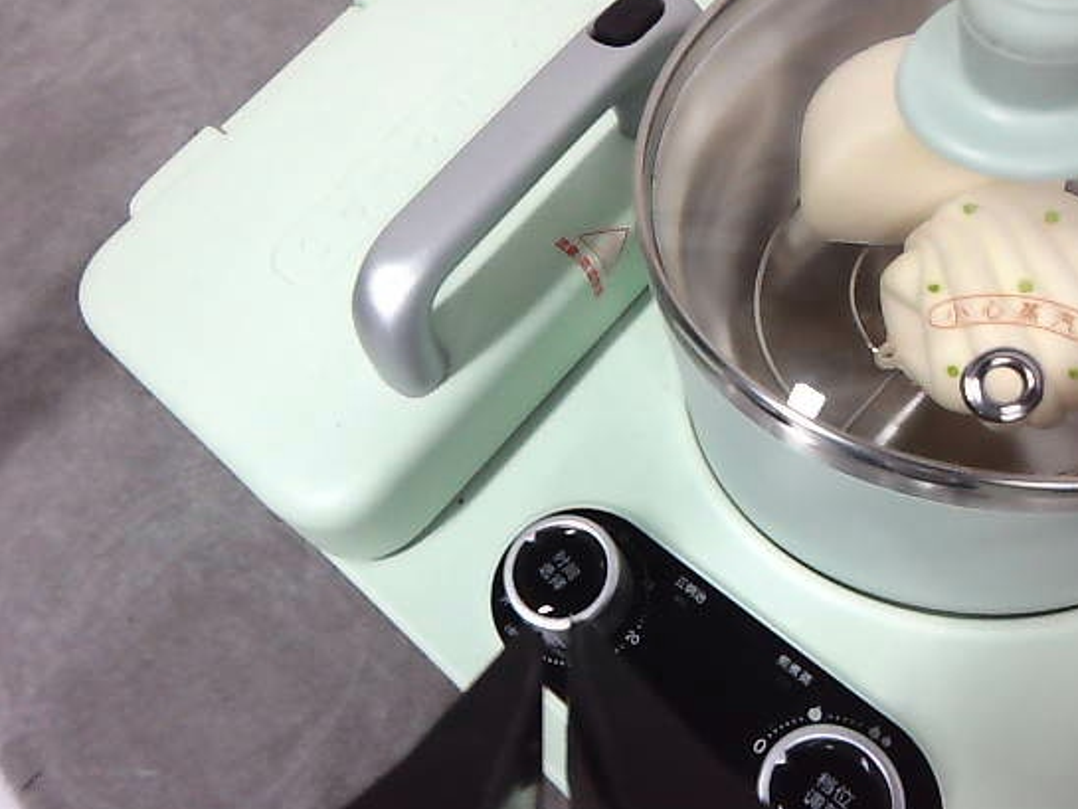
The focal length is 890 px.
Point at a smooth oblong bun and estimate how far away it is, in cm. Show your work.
Position in the image: (873, 147)
Opposite edges: (828, 78), (916, 228)
Apparent size = sqrt((916 - 828)^2 + (228 - 78)^2) = 174 px
Actual size ≈ 4.5 cm
Depth = focal length * actual size / apparent size = 890 * 4.5 / 174 = 23.0 cm
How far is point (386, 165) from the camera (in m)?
0.304
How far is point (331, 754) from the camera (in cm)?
31.3
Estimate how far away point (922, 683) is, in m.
0.227
